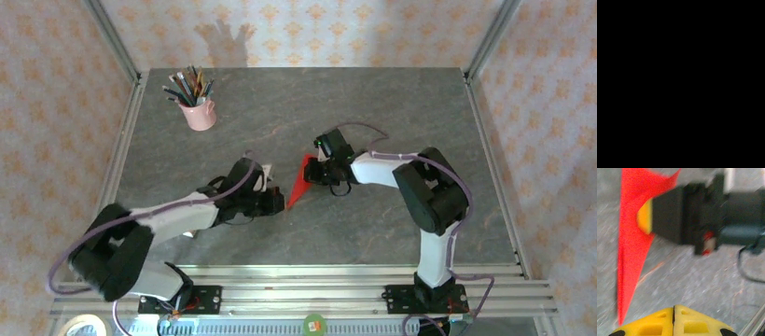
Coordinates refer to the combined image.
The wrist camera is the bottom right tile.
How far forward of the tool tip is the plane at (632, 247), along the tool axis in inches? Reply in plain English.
3.7 in in the pointing direction.

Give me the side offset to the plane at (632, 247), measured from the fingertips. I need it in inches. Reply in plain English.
That's 2.0 in to the left.

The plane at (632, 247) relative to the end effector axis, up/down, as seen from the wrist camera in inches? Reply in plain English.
0.3 in up.

